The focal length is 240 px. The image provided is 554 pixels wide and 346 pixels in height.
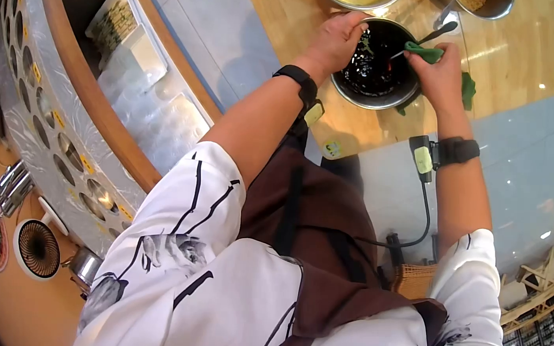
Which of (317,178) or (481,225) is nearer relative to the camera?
(481,225)

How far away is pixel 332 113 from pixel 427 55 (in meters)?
0.25

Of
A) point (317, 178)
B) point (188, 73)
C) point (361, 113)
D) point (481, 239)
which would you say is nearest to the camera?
point (481, 239)

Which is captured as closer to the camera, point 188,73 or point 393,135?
point 393,135

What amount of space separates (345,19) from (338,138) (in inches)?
11.76

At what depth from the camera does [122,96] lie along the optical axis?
0.87m

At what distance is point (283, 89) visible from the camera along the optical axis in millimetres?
296

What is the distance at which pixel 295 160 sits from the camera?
636 mm

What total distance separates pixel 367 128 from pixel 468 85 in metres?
0.25

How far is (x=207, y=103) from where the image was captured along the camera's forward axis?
1.01 metres

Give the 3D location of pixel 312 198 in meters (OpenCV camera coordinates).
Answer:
(0.073, 0.055, 0.509)

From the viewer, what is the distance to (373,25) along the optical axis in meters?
0.36

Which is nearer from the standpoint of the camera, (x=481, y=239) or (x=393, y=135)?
(x=481, y=239)

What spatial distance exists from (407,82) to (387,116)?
4.45 inches

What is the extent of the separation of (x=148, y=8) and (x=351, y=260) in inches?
48.56

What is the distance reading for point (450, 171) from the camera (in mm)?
261

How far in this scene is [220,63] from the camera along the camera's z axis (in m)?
1.02

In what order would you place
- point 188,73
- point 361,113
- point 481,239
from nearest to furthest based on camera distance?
1. point 481,239
2. point 361,113
3. point 188,73

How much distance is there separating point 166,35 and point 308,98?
0.95m

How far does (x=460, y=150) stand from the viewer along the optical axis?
0.806 ft

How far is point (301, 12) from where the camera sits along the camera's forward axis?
0.39 m

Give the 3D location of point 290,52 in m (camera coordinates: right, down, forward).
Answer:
(0.021, -0.239, 0.444)

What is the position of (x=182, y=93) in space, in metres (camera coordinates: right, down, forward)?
(-0.403, -0.313, 0.915)
